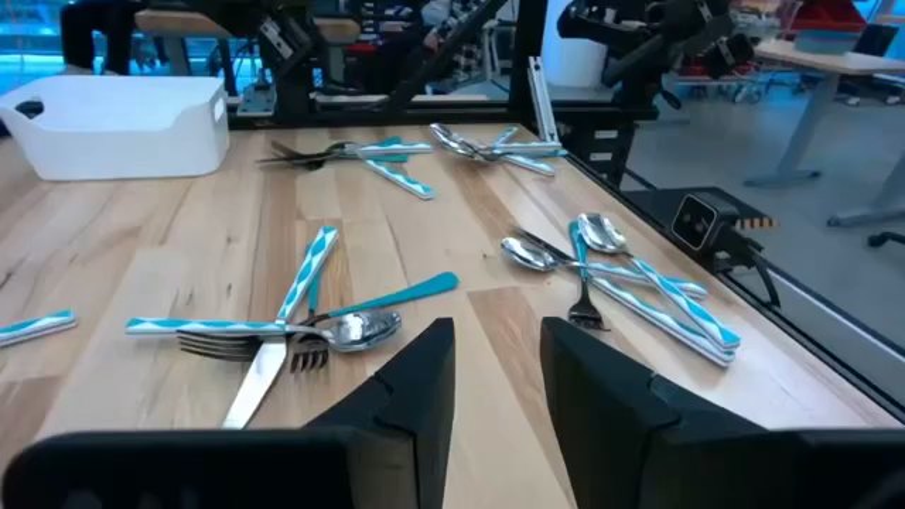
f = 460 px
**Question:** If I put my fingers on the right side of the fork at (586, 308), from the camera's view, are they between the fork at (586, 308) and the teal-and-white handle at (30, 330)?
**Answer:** no

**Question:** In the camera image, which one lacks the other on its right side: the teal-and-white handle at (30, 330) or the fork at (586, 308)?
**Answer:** the fork

